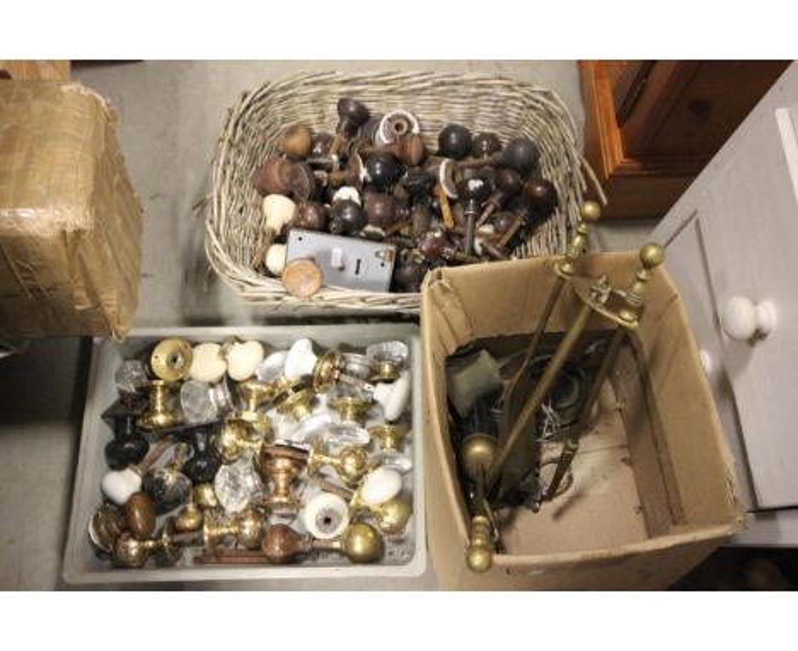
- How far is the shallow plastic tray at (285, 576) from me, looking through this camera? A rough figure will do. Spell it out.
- One hundred thirty-two centimetres.
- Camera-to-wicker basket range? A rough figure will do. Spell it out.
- One hundred fifty-three centimetres.
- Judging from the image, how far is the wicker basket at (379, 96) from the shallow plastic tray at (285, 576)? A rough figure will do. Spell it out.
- Sixty-seven centimetres.
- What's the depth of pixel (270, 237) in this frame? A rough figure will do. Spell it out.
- One hundred forty-seven centimetres.
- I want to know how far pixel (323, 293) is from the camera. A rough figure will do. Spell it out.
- One hundred thirty-four centimetres.
